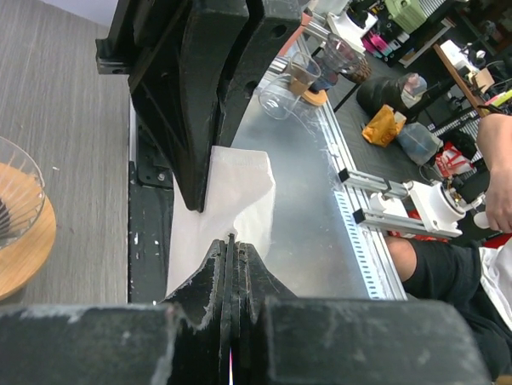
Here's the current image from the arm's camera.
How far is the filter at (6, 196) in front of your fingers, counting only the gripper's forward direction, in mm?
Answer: about 84 mm
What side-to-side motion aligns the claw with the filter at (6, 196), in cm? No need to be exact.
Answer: left 17 cm
